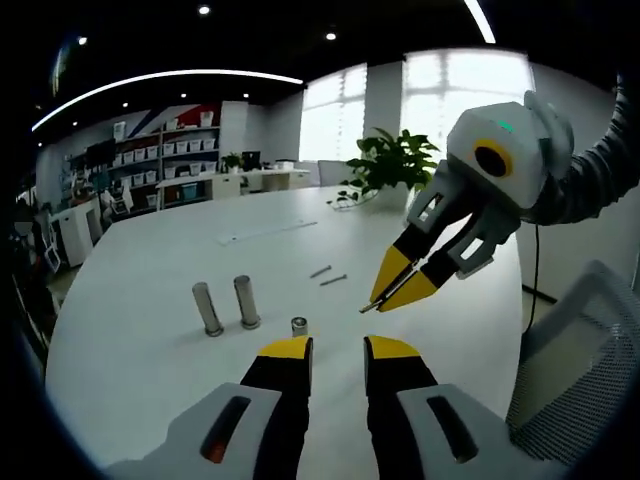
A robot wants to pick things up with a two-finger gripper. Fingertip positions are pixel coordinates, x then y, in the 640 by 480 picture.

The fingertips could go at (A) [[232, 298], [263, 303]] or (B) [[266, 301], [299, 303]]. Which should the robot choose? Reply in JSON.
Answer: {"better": "A", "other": "misses"}

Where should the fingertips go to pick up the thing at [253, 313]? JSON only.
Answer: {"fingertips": [[229, 304], [263, 298]]}

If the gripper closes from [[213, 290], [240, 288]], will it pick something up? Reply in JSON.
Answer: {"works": false, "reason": "misses"}

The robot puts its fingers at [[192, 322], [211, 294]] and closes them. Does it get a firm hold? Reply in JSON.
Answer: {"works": true}

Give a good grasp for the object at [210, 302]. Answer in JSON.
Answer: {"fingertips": [[193, 301], [221, 316]]}

